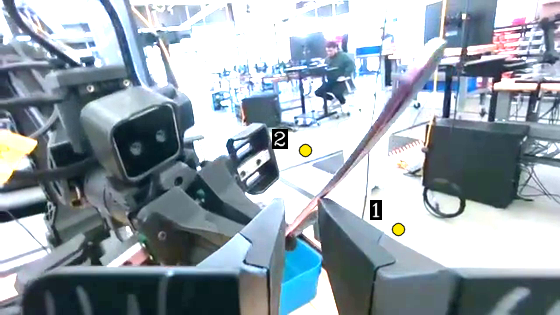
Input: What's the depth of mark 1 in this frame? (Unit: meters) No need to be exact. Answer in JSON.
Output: {"answer_m": 1.9}
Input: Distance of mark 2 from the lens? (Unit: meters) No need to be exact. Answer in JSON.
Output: {"answer_m": 3.6}
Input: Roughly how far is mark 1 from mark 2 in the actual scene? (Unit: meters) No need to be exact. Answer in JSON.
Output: {"answer_m": 1.8}
